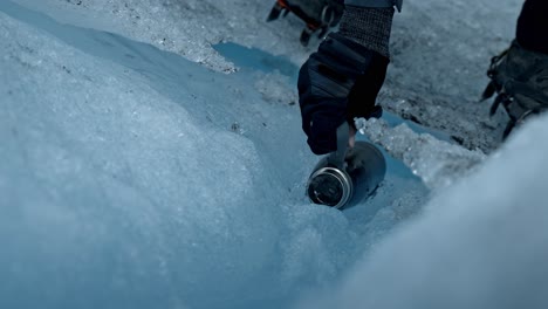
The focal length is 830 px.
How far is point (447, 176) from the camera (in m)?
0.900
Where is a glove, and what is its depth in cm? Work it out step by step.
Pixel: (343, 79)
Endpoints: (310, 149), (378, 8)
Size in pixels = √((378 − 310)² + (149 − 8)²) = 157 px
Real size ≈ 20.5 cm
Distance = focal length × real size / size in pixels = 830 × 20.5 / 157 = 108.4 cm
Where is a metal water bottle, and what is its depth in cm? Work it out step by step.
Pixel: (347, 173)
Endpoints: (312, 201), (376, 148)
Size in pixels = √((376 − 312)² + (201 − 148)²) = 83 px
Real size ≈ 11.2 cm
Distance = focal length × real size / size in pixels = 830 × 11.2 / 83 = 112.0 cm
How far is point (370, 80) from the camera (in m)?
1.112
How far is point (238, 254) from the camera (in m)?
0.987
